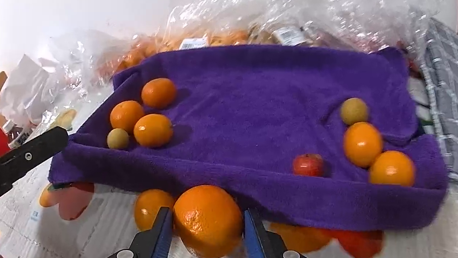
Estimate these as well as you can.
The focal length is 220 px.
Q1. When adding a border on one side to centre the small red fruit at 308,165, which side is left without a border, right or left?
A. right
B. left
A1. B.

Q2. To centre the small red fruit at 308,165 in a zoomed-in view, which direction should the view window pan, left or right?
A. left
B. right
A2. B.

Q3. Looking at this photo directly, which side of the picture is the smaller orange at 150,207 on, left or right?
A. right
B. left
A3. B.

Q4. Viewed from the camera, which direction does the large orange at 208,221 move if it trades places with the yellow-green fruit at 353,110: right or left?
A. right
B. left
A4. A.

